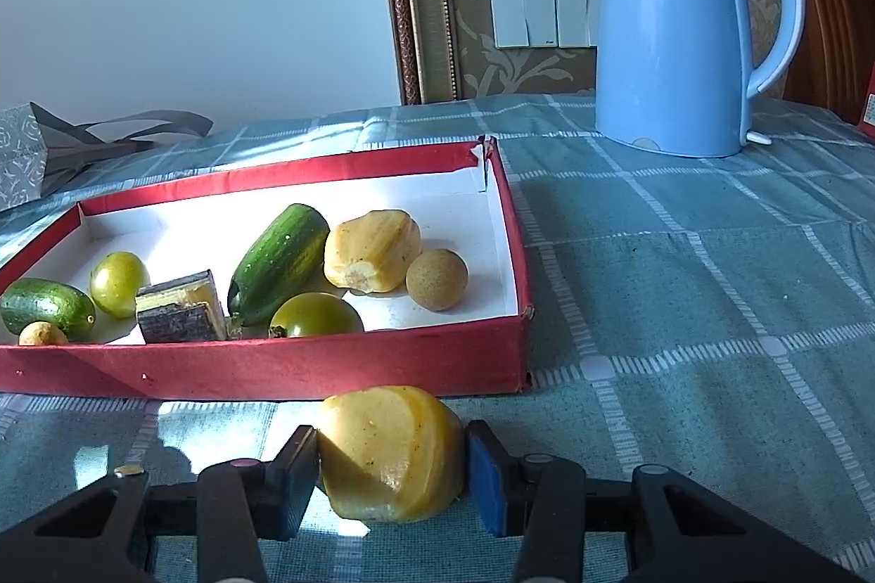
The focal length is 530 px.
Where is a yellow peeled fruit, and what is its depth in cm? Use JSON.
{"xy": [389, 444], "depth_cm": 12.8}
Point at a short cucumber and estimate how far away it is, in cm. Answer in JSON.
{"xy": [276, 270], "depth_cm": 23.8}
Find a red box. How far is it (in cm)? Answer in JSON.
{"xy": [190, 225], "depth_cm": 34.6}
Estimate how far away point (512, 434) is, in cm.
17.4
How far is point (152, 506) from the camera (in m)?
0.083
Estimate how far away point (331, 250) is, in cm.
25.5
